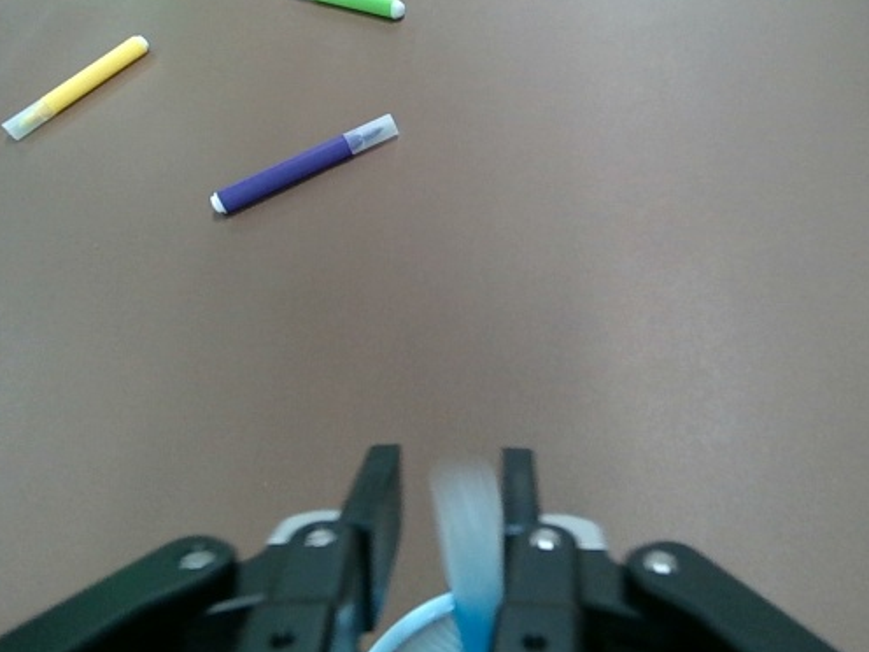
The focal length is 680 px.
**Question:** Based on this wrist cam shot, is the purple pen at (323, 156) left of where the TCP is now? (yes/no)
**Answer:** Yes.

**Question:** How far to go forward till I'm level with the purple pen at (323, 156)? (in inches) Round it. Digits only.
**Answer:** 12

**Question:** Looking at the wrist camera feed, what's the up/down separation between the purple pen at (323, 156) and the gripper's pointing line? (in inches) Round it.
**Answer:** 3 up

